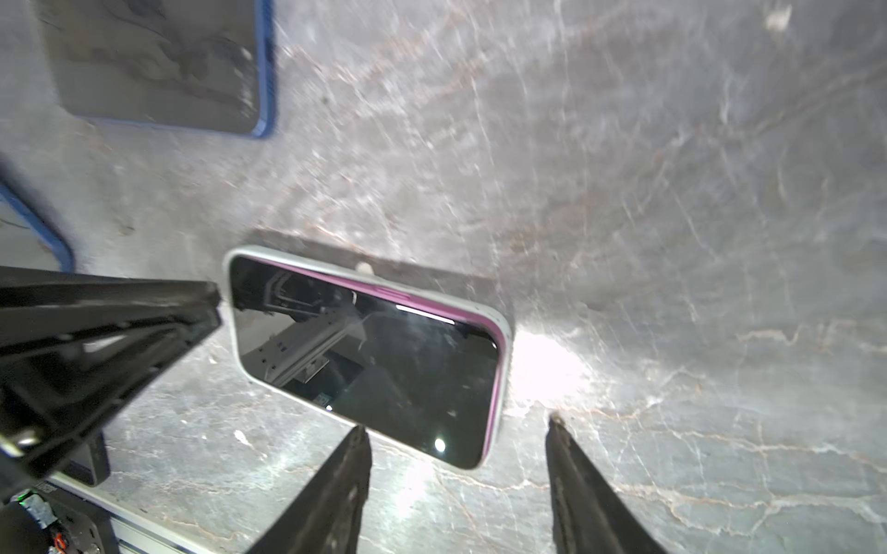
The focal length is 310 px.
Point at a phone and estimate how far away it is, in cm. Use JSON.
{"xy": [389, 354], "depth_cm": 14.6}
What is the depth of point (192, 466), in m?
0.237
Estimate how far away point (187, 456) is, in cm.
23.7
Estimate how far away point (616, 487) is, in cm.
13.5
